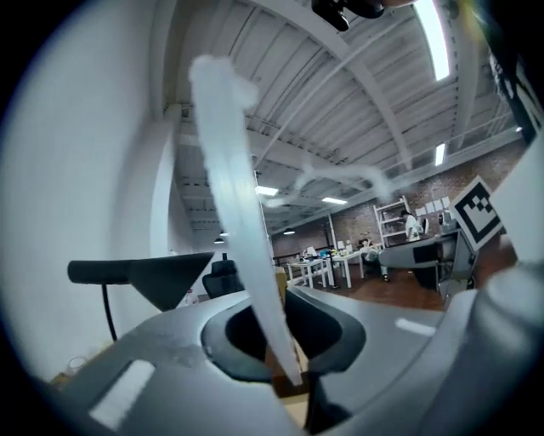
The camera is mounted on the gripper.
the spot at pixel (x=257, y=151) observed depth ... 67.4 inches
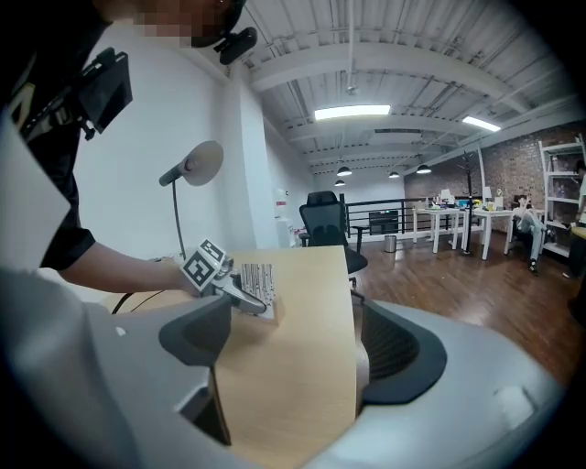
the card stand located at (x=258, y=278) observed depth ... 11.3 inches
